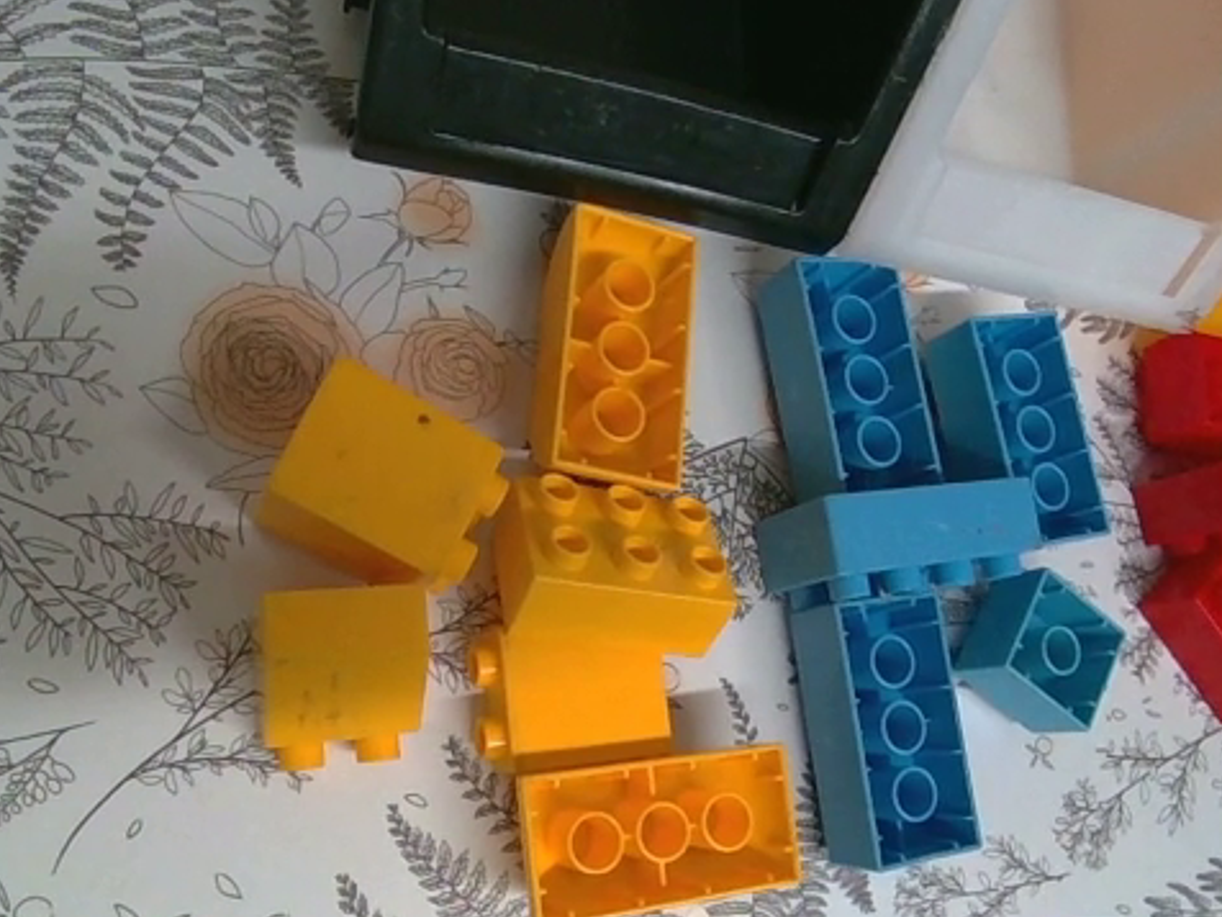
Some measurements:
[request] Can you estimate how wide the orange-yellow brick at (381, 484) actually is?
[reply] 3.8 cm
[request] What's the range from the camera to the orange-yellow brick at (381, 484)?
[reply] 19.6 cm
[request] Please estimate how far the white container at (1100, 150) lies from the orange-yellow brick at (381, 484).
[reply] 27.0 cm
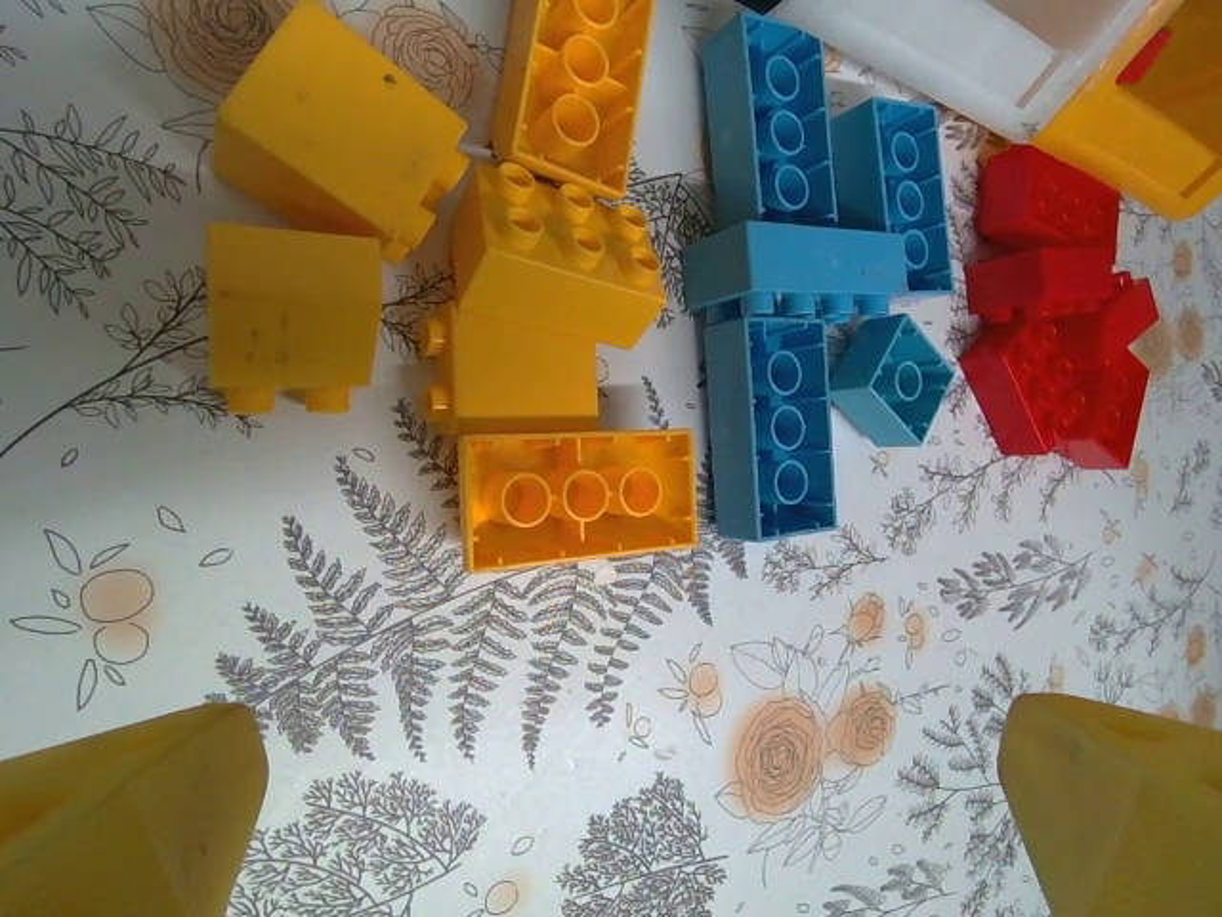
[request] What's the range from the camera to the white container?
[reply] 24.4 cm
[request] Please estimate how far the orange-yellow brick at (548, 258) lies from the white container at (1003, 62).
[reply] 18.4 cm
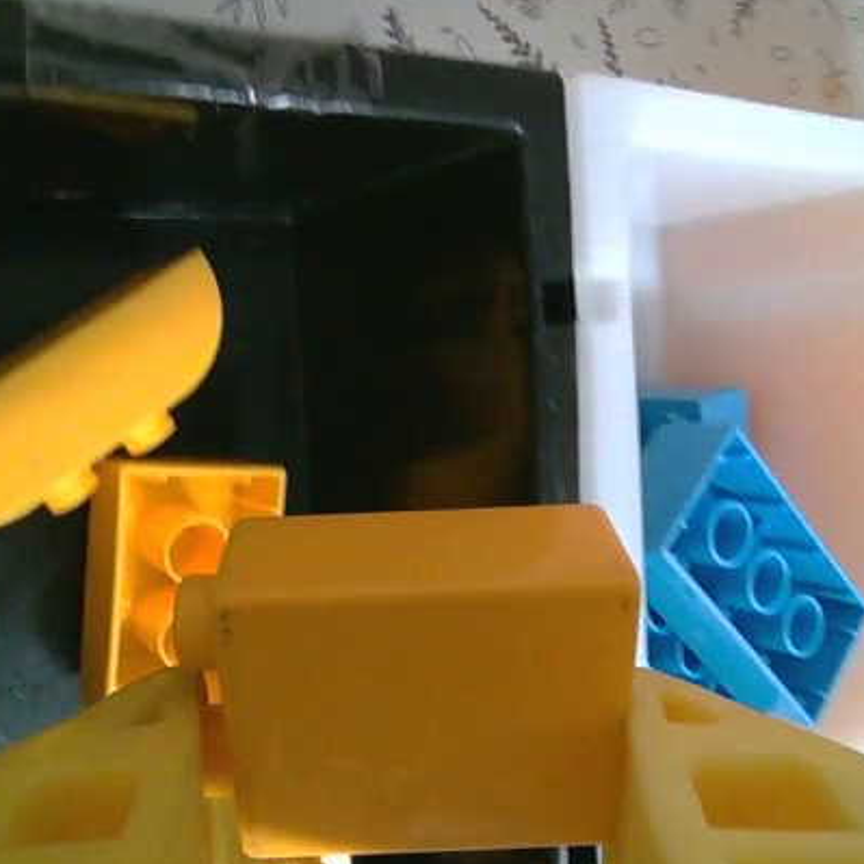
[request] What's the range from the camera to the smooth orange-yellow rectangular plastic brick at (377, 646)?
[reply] 7.4 cm
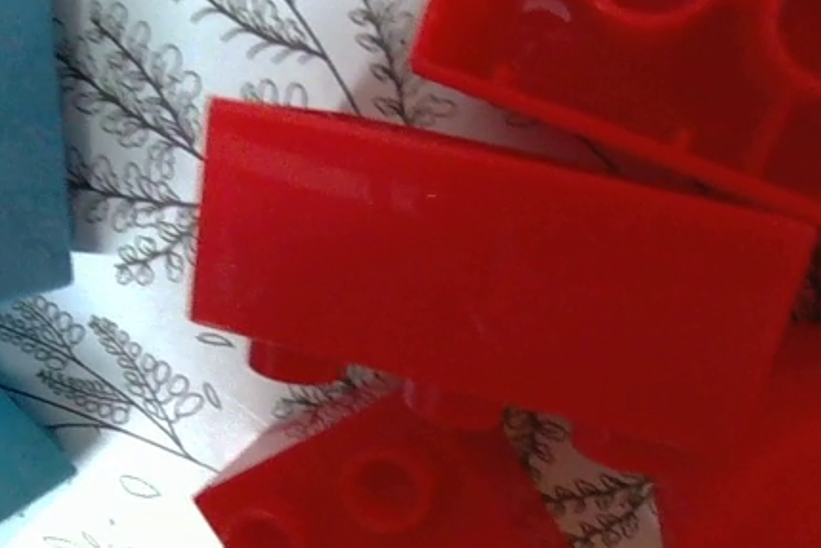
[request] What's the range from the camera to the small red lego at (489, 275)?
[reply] 5.9 cm
